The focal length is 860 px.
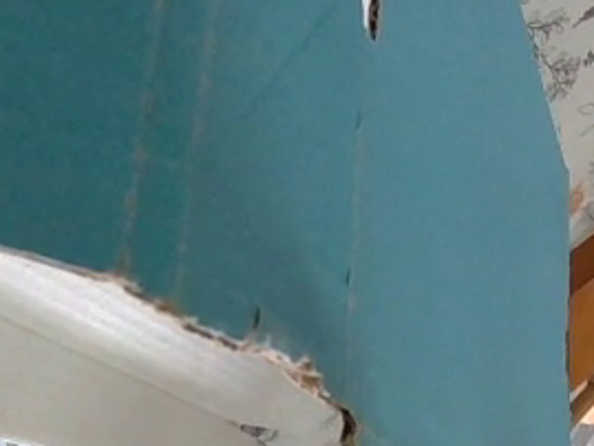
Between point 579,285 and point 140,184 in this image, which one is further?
point 579,285

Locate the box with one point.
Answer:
(175, 32)

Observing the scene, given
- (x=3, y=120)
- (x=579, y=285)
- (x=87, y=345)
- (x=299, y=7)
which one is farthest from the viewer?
(x=579, y=285)

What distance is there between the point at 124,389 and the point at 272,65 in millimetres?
173

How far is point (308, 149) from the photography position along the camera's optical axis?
99mm

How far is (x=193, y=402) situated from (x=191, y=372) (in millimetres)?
15

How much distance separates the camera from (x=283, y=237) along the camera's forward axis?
0.302 ft

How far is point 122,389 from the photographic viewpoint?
0.25m

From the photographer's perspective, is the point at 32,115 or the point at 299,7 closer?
the point at 32,115

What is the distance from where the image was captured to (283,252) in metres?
0.09

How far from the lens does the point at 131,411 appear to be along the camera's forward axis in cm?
25.3

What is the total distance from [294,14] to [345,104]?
0.045 ft

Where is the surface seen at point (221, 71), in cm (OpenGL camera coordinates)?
(-0.7, 1.5, -8.6)

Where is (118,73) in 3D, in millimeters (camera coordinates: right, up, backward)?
(-15, 12, -76)

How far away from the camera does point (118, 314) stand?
0.756ft

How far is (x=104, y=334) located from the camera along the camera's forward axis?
0.23m

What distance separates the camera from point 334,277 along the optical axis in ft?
0.33
